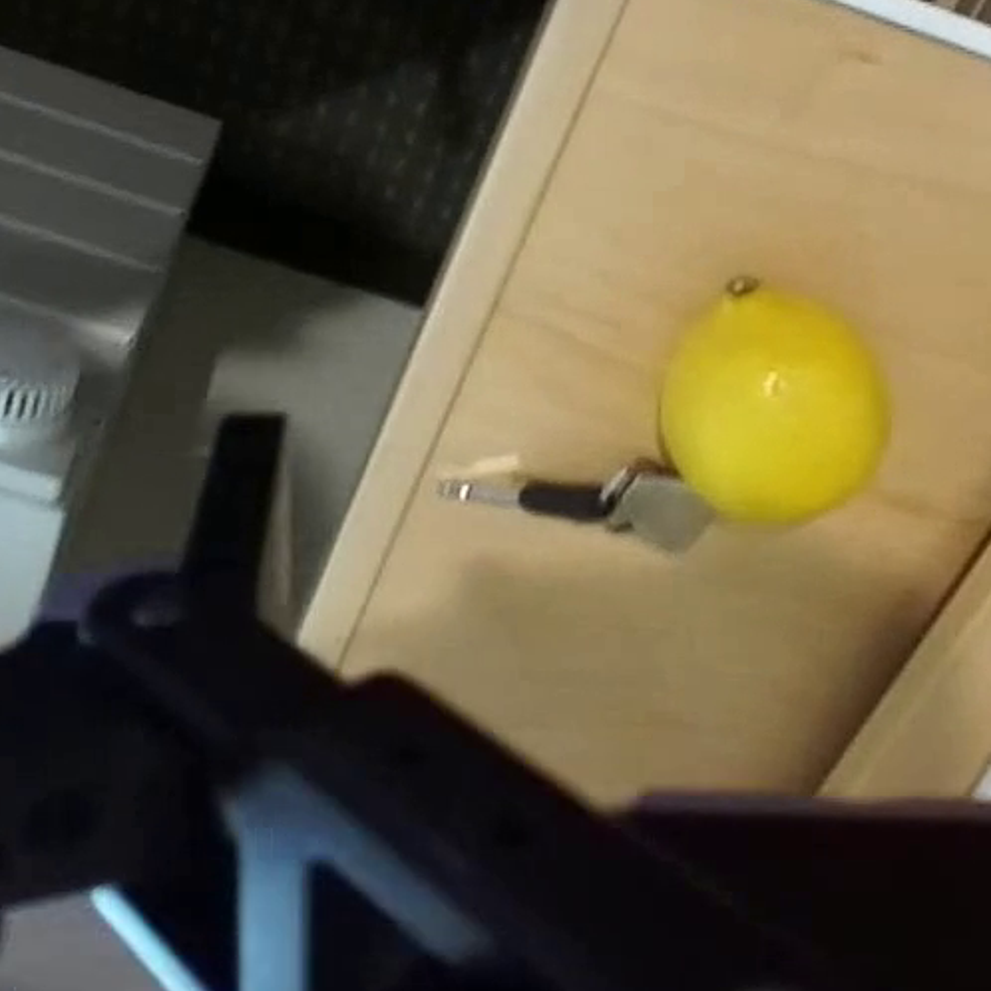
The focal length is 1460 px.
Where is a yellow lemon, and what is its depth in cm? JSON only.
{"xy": [771, 389], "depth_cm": 44.3}
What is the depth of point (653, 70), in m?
0.45
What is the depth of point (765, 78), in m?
0.45
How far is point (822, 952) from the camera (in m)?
0.08
